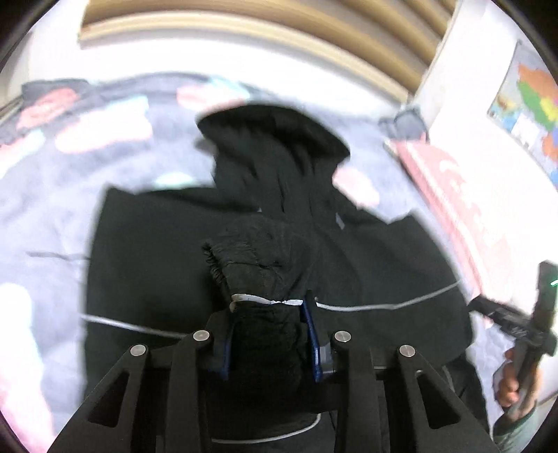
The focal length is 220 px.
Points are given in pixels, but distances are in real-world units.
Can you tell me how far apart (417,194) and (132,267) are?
2.423ft

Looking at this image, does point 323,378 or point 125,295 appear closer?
point 323,378

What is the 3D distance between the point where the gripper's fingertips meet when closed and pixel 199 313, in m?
0.080

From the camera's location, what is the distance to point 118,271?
0.160m

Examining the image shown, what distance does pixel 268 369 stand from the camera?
0.264 ft

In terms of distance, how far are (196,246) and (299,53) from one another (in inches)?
29.87

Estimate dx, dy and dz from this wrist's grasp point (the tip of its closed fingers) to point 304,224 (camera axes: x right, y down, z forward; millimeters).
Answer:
(40, -53, 159)

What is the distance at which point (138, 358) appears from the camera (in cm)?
5.9

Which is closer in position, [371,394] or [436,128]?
[371,394]

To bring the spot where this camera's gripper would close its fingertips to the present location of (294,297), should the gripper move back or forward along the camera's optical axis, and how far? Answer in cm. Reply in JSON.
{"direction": "back", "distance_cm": 2.1}

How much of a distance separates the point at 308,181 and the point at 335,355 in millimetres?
306

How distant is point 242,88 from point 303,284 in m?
0.720

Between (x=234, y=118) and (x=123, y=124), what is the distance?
248 millimetres

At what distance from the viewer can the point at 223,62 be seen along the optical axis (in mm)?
536

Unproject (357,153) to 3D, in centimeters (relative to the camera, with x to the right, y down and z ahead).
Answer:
(25.1, -25.9, 58.9)

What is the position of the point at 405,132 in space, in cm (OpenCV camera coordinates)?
(56.1, -45.4, 72.4)

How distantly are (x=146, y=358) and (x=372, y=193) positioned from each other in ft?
1.663

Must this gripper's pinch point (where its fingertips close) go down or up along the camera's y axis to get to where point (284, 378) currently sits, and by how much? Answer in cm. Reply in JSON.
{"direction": "down", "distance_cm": 2.5}

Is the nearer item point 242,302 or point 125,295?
point 242,302

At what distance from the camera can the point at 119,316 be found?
135 mm

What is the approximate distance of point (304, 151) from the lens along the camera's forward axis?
1.333 feet

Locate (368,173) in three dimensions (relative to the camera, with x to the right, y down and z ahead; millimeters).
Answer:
(253, -176, 527)

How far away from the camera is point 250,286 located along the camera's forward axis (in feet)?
0.348

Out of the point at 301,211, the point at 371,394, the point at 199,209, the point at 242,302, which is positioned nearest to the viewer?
the point at 371,394

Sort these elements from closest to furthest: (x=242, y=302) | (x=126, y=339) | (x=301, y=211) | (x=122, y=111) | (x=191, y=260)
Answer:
(x=242, y=302), (x=126, y=339), (x=191, y=260), (x=301, y=211), (x=122, y=111)

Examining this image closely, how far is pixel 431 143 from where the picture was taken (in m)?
0.696

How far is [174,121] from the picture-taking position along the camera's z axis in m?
0.386
